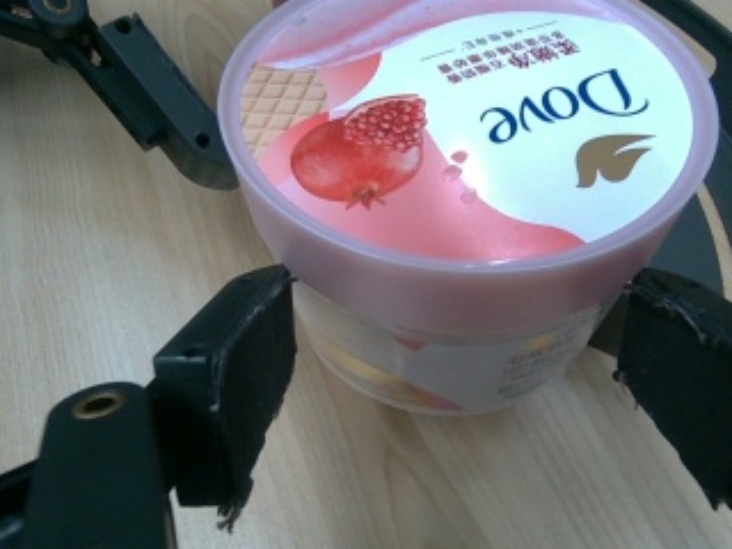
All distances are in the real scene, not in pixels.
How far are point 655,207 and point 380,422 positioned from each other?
129 millimetres

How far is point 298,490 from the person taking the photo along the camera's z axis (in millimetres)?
166

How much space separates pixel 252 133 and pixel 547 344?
62 millimetres

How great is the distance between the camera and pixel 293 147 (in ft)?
0.264

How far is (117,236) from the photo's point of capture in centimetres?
22.1

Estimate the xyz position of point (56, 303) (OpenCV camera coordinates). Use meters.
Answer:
(-0.121, 0.011, 0.205)

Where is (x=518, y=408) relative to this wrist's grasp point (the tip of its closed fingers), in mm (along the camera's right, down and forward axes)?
(37, 42, 66)

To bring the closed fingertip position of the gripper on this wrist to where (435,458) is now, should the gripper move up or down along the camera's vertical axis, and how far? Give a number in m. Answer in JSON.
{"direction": "down", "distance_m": 0.057}

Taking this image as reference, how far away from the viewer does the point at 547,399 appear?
0.178 metres

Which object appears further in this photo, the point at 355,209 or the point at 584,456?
the point at 584,456

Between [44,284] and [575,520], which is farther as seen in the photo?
[44,284]

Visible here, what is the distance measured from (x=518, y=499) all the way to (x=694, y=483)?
6.2cm

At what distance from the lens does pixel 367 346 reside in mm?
92

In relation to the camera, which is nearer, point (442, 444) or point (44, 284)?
point (442, 444)

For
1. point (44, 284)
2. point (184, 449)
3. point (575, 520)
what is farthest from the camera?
point (44, 284)

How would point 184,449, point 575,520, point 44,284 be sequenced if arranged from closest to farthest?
point 184,449, point 575,520, point 44,284

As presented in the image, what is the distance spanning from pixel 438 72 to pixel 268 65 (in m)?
0.030

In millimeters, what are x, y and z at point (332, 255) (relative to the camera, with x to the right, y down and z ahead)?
(-5, -3, 73)

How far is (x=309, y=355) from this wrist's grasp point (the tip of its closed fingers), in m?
0.091

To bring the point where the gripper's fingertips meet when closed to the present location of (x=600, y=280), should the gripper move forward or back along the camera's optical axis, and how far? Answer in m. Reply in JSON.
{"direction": "back", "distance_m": 0.040}

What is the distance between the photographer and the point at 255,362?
0.244 ft

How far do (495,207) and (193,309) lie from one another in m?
0.158

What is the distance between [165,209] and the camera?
0.228m

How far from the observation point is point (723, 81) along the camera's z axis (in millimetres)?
233

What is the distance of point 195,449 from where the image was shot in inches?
2.62

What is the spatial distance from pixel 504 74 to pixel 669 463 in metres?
0.153

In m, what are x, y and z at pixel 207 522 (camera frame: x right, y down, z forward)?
(-0.050, 0.079, 0.163)
